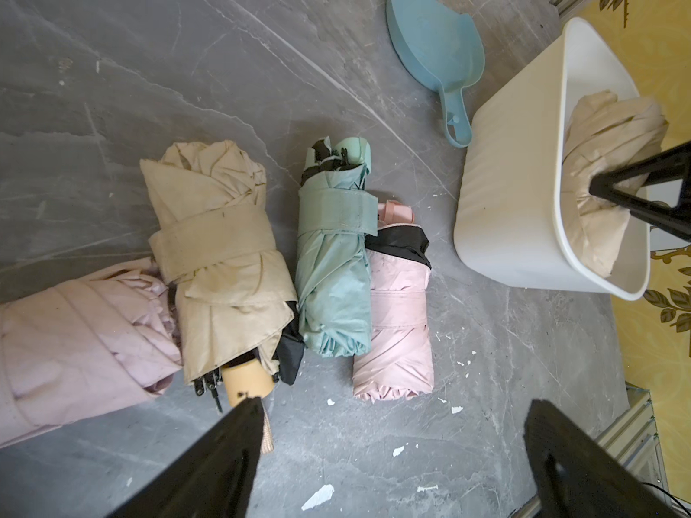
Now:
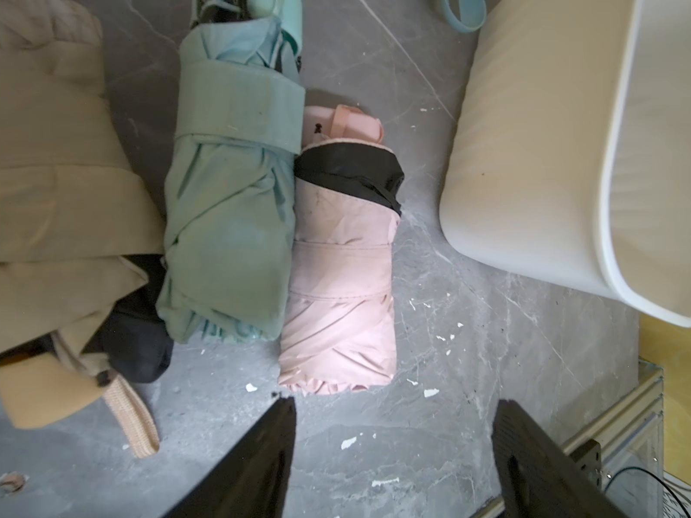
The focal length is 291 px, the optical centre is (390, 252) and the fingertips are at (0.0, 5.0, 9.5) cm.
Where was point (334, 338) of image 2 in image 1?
[396, 355]
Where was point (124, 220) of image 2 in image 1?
[285, 280]
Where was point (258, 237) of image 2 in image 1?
[359, 286]
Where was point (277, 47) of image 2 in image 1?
[364, 177]
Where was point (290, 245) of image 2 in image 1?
[370, 292]
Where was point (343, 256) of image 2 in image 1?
[400, 298]
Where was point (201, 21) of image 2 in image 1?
[322, 166]
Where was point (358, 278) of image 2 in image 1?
[409, 313]
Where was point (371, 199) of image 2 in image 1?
[415, 260]
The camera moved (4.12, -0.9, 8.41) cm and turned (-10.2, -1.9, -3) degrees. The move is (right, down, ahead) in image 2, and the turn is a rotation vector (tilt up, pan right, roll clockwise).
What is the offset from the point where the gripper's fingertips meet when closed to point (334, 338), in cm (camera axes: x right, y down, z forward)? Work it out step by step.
In image 1: (396, 355)
Lens distortion: small
Corrected for the turn = (396, 355) rotated by (10.2, 1.9, 3) degrees = (401, 300)
Parallax in x = 401 − 334 = 67 px
Pixels from centre = 401 − 390 = 11 px
Depth = (focal length × move right − pixels from centre × move ahead) ÷ parallax = (291 × 4.12 − 11 × 8.41) ÷ 67 = (1198.92 − 92.51) ÷ 67 = 1106.41 ÷ 67 = 16.5 cm
Right of the camera ≈ -3.2 cm
Down from the camera ≈ 4.6 cm
Offset = (right, down, depth) − fingertips = (-3.2, 4.6, 16.5) − (0.0, 5.0, 9.5) = (-3.2, -0.4, 7.0) cm
Between the fingers? no
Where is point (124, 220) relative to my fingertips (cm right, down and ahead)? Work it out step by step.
In image 1: (285, 280)
Lens distortion: small
Corrected for the turn = (285, 280) rotated by (10.2, 1.9, 3) degrees = (296, 223)
Parallax in x = 296 − 124 = 172 px
Pixels from centre = 296 − 390 = -94 px
Depth = (focal length × move right − pixels from centre × move ahead) ÷ parallax = (291 × 4.12 − (-94) × 8.41) ÷ 172 = (1198.92 − (-790.54)) ÷ 172 = 1989.46 ÷ 172 = 11.6 cm
Right of the camera = (x − centre x) × depth ÷ focal length = (124 − 390) × 11.6 ÷ 291 = -10.6 cm
Down from the camera = (y − centre y) × depth ÷ focal length = (220 − 252) × 11.6 ÷ 291 = -1.3 cm
Offset = (right, down, depth) − fingertips = (-10.6, -1.3, 11.6) − (0.0, 5.0, 9.5) = (-10.6, -6.3, 2.1) cm
Between the fingers? no
